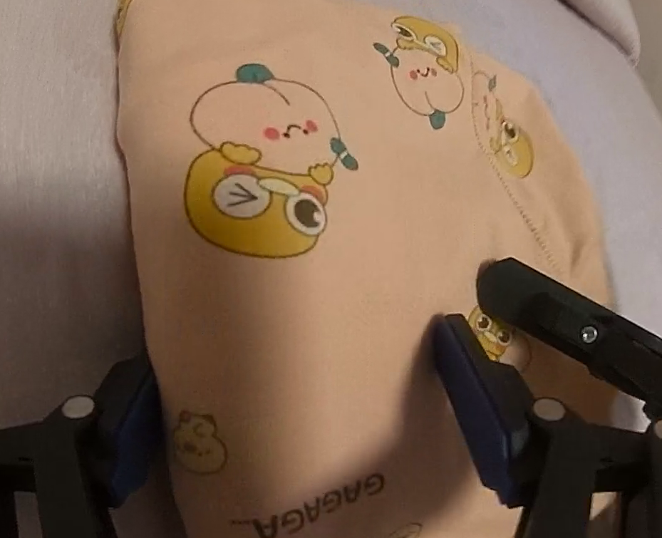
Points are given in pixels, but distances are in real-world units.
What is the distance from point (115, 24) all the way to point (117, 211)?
0.222 ft

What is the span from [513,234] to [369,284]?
82mm

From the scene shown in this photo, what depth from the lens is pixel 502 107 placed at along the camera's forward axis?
0.174 metres

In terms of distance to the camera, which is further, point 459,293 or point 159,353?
point 459,293

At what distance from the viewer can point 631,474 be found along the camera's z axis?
6.5cm

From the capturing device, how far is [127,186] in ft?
0.344

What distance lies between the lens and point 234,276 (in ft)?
0.276

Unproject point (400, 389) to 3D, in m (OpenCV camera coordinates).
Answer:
(0.016, 0.029, 0.101)

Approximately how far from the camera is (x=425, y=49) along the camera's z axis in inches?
5.62

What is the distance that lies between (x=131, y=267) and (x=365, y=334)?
59 millimetres

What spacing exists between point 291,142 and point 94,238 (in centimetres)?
5.4

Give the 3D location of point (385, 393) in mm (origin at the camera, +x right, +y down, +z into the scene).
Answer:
(12, 29, 98)

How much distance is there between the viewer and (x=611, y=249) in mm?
242

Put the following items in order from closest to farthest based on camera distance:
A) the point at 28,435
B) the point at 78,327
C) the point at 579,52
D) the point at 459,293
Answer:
the point at 28,435
the point at 78,327
the point at 459,293
the point at 579,52

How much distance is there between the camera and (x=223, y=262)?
0.084 meters

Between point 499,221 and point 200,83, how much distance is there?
0.367 ft

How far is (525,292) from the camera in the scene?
0.133 meters

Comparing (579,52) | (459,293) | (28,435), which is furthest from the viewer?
(579,52)

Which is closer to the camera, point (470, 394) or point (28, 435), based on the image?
point (28, 435)

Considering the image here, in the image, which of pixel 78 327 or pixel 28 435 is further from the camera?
pixel 78 327

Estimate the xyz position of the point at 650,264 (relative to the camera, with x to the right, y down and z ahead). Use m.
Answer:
(0.253, 0.006, 0.280)

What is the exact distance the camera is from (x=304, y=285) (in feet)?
0.290

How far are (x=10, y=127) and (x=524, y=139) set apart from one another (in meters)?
0.198
